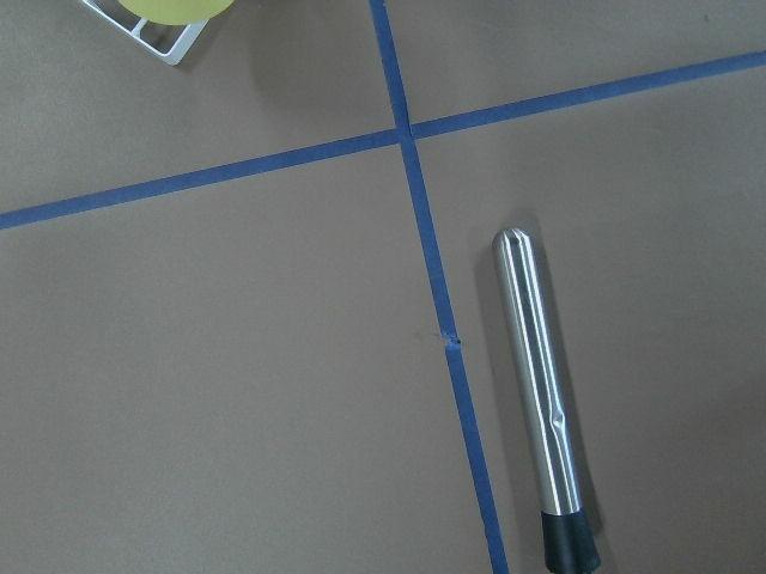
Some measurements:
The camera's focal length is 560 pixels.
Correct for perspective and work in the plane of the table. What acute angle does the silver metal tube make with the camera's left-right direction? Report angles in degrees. 80
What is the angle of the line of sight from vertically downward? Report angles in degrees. 1
